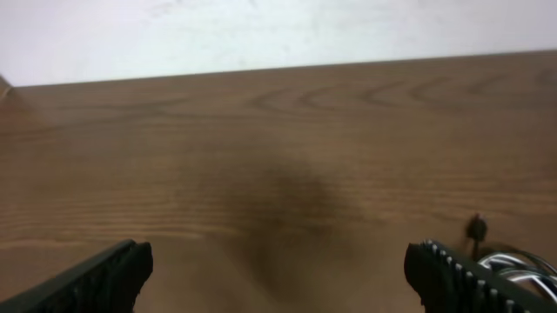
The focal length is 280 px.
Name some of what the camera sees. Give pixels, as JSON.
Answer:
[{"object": "cables", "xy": [513, 262]}]

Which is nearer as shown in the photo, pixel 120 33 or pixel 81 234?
pixel 81 234

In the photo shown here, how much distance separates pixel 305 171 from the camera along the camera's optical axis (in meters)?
0.425

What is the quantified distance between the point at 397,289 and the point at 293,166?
0.688 ft

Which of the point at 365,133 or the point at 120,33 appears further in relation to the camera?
the point at 120,33

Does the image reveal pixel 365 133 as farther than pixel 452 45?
No

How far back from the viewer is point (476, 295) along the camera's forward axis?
0.064 meters

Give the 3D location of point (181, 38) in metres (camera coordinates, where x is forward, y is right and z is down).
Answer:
(0.522, -0.184, -0.220)

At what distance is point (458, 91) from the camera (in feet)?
1.684

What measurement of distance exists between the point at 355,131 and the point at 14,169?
55.9cm

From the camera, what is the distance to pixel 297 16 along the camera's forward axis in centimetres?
49.7

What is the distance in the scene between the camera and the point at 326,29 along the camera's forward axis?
20.46 inches

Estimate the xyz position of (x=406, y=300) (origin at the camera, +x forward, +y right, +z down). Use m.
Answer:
(0.314, 0.141, 0.161)

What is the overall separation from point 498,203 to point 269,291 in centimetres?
32.5

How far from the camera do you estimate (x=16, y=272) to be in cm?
35.4

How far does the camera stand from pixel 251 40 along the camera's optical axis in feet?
1.741

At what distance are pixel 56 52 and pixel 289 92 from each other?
451mm

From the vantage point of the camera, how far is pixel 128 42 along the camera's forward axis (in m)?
0.523
